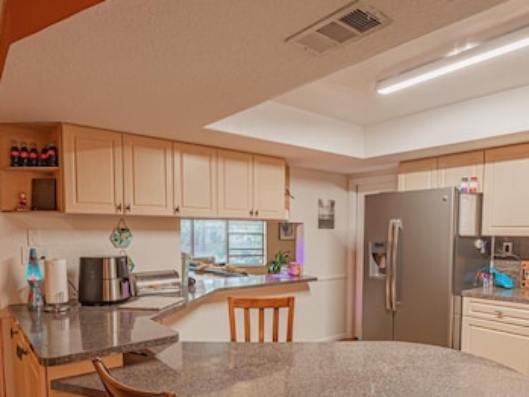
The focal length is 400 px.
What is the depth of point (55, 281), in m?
2.512
